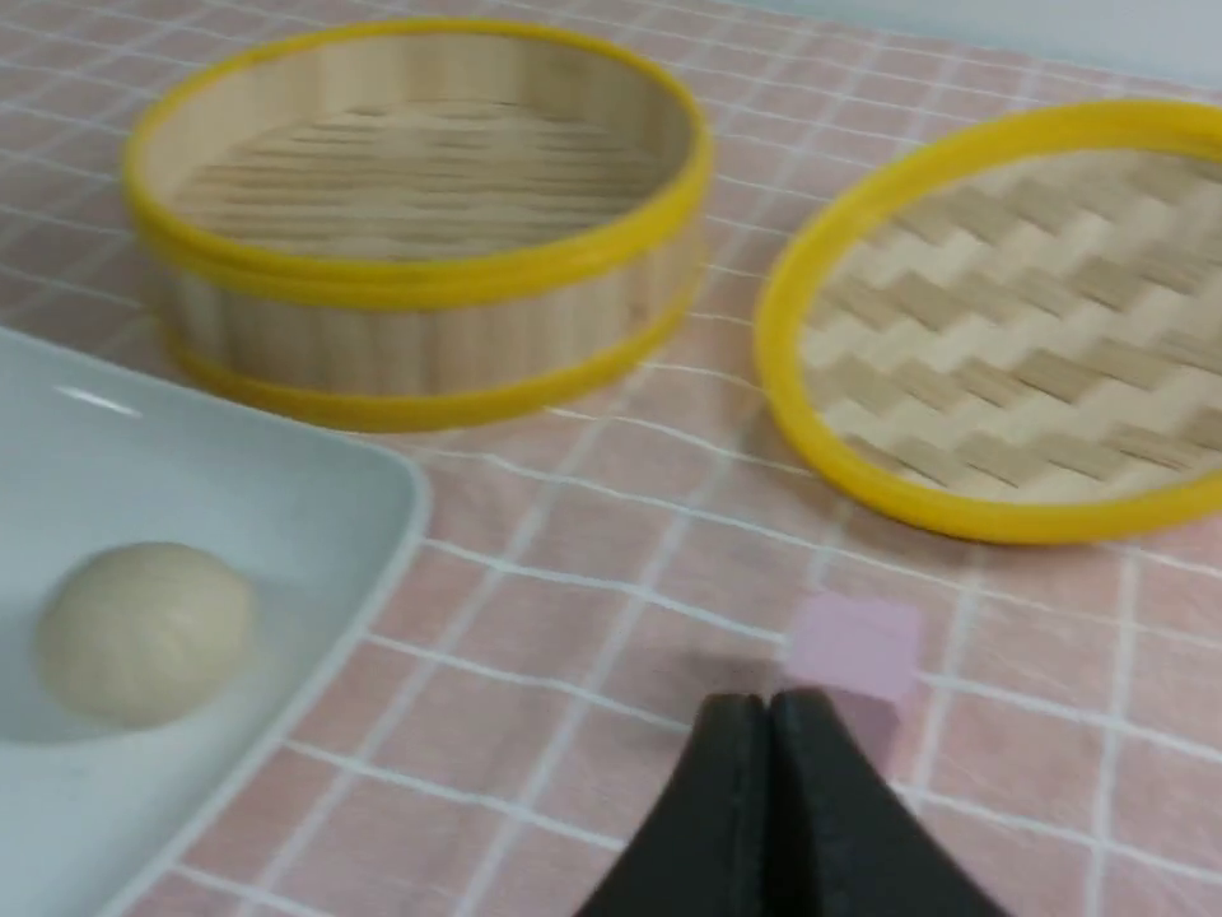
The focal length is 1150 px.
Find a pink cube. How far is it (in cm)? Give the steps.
Position in the image: (853, 638)
Edge pixels: (785, 655), (912, 693)
Span in pixels = √((912 − 785)² + (693 − 655)²) = 133 px
Real span ≈ 3.3 cm
Depth = focal length × real span / span in pixels = 1150 × 3.3 / 133 = 28.5 cm
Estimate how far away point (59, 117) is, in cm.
58.8
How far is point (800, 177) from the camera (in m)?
0.580
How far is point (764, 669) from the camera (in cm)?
33.6
